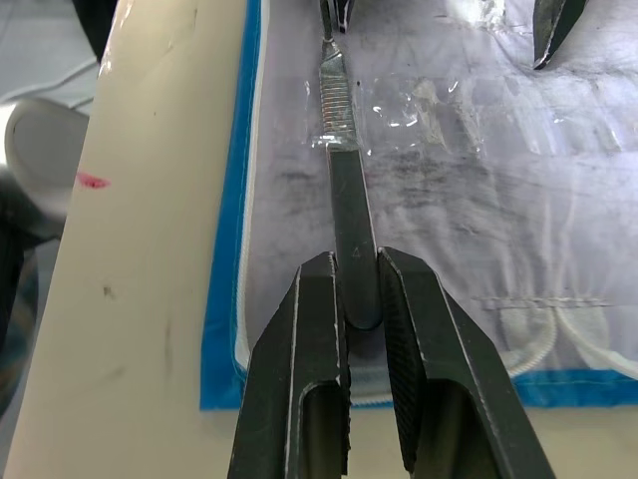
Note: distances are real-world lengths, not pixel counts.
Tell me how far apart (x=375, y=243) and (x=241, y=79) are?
0.08 meters

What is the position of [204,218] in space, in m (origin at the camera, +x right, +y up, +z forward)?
(-0.034, 0.005, 0.116)

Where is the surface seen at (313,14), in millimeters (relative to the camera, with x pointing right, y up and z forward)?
(-2, 85, 147)

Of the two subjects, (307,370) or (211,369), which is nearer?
(307,370)

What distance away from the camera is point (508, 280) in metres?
0.10

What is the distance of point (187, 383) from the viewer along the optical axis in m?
0.10

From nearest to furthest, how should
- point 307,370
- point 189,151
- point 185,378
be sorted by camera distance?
1. point 307,370
2. point 185,378
3. point 189,151

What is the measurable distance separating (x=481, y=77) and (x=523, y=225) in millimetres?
58

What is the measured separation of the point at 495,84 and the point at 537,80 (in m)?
0.02

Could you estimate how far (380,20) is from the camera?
0.475ft

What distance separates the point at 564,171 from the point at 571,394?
0.219 feet

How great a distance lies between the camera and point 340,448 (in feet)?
0.20

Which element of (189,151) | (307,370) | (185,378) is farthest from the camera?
(189,151)

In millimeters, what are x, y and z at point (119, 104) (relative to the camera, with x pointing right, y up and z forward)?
(-70, 47, 136)

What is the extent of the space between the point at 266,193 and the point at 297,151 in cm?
1.7

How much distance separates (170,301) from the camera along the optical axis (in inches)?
4.23

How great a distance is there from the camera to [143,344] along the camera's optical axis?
103 millimetres

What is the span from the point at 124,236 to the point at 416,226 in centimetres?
8.6

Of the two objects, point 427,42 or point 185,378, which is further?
point 427,42

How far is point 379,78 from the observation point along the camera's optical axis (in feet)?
0.43

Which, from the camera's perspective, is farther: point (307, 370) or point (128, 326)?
point (128, 326)

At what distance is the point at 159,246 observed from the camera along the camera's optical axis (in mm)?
113

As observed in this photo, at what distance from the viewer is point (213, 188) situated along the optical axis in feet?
0.39
